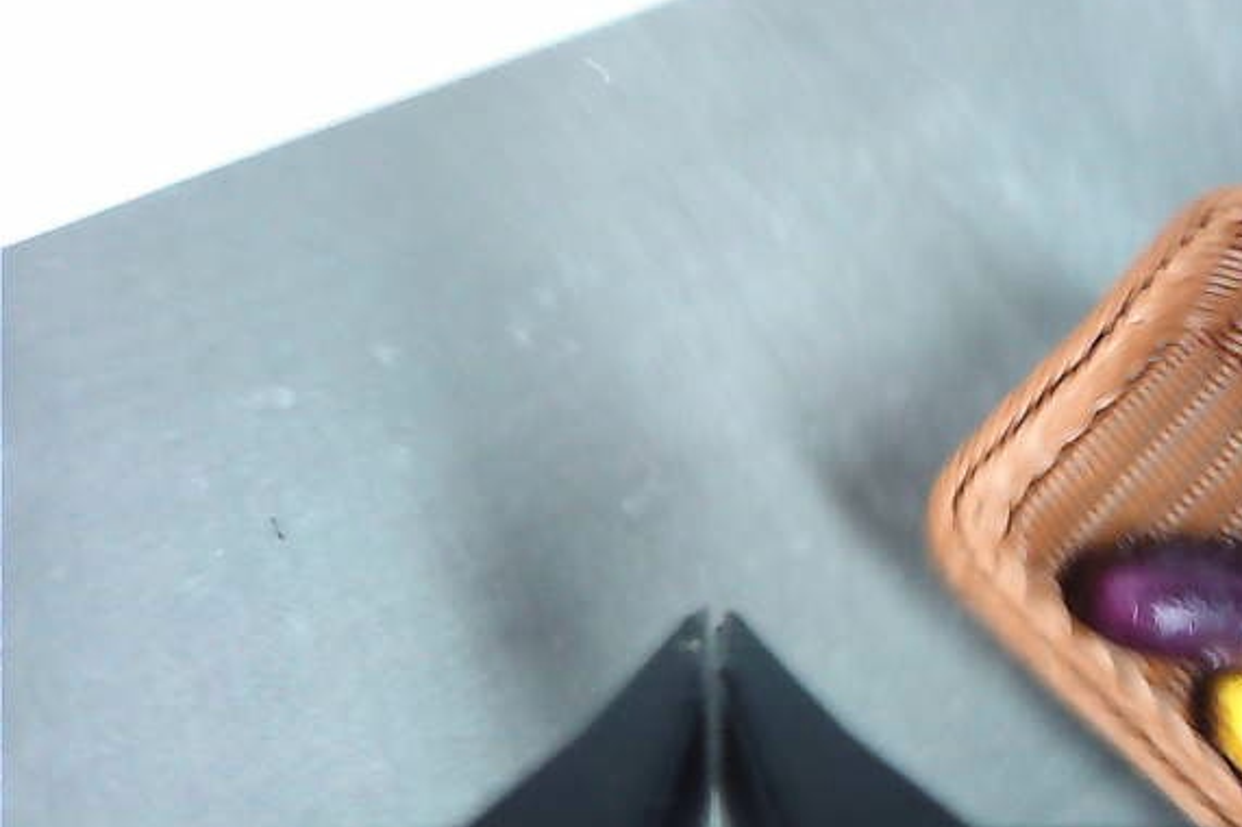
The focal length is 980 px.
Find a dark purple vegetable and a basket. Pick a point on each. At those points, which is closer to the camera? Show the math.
Dark purple vegetable: pixel (1162, 597), depth ≈ 44.0 cm
Basket: pixel (1214, 401), depth ≈ 48.9 cm
Comparison: 44.0 < 48.9
Answer: dark purple vegetable
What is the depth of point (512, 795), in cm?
8.4
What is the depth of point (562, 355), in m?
0.593
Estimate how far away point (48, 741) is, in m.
0.497
